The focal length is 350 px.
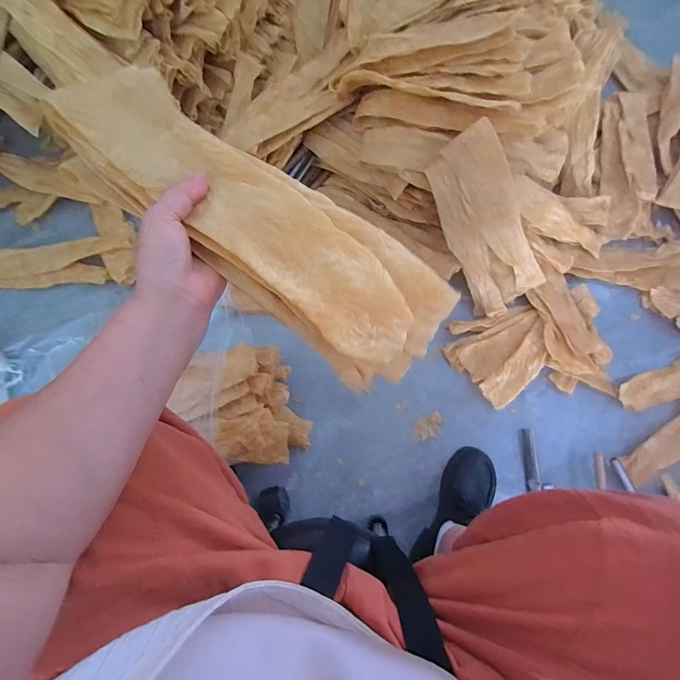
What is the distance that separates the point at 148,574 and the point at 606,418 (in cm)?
79.6

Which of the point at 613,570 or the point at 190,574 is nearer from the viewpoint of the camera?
the point at 613,570

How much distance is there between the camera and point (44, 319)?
828 mm

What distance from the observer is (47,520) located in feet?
0.771

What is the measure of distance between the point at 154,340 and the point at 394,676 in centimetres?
26.5

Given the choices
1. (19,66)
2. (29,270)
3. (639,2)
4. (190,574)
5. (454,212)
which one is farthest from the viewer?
(639,2)

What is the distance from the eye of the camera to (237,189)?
0.302 metres

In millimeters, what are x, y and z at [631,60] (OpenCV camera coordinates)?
(766, -737, 928)

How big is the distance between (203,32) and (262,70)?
13.7cm

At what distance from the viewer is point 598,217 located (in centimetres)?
78.2

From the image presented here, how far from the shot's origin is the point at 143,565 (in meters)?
0.291

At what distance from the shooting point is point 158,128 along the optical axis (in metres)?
0.304

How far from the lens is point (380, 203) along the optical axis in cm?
74.0

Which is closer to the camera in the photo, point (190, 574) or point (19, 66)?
point (190, 574)

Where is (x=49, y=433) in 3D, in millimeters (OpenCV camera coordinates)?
(-190, 61, 230)

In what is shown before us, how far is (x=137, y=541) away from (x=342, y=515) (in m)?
0.450

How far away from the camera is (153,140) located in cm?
30.2

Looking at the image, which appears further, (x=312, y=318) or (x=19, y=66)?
(x=19, y=66)

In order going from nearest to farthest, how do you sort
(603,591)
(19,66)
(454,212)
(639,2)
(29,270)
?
1. (603,591)
2. (454,212)
3. (19,66)
4. (29,270)
5. (639,2)

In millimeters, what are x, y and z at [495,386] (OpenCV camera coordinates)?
(307, 92, 694)

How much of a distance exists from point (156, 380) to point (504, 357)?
0.648 meters

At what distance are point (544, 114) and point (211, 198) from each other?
1.930 feet

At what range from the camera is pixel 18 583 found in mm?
221
